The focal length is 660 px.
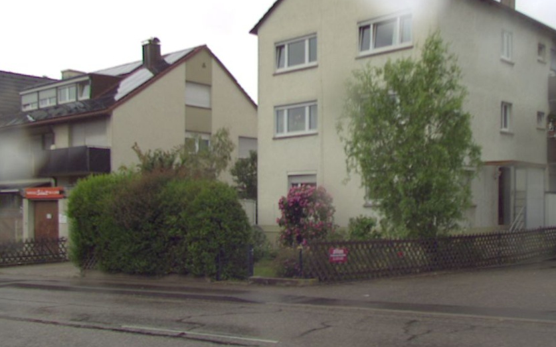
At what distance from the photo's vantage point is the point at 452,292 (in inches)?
486

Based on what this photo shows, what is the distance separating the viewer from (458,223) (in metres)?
18.4

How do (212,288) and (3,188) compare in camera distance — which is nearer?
(212,288)

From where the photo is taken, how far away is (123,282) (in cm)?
1686

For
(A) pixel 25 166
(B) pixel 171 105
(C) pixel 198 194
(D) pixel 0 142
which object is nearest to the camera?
(C) pixel 198 194

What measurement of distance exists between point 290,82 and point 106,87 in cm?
1339

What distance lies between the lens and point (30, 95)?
132 ft

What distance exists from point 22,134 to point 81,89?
4958 mm

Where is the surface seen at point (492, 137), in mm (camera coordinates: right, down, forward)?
(8233, -1357, 25490)

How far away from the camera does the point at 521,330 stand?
8.78 meters

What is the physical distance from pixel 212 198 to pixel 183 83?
20612 mm

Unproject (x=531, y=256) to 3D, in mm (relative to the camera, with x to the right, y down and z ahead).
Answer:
(8341, 2655, 21590)

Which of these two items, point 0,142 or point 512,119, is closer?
point 512,119

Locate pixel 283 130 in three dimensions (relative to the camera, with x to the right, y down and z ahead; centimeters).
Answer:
(24, -174, 2810)

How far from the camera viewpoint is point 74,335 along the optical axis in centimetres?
1831

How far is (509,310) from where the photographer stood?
10.1m

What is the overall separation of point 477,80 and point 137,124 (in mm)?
16785

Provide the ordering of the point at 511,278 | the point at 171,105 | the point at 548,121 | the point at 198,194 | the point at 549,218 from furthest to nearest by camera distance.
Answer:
the point at 171,105, the point at 548,121, the point at 549,218, the point at 198,194, the point at 511,278

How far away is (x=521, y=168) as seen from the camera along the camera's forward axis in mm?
26620

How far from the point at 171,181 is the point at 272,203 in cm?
1129

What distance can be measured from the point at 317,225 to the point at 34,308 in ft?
42.2

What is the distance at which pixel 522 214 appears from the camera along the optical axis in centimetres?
2653

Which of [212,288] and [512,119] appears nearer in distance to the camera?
[212,288]
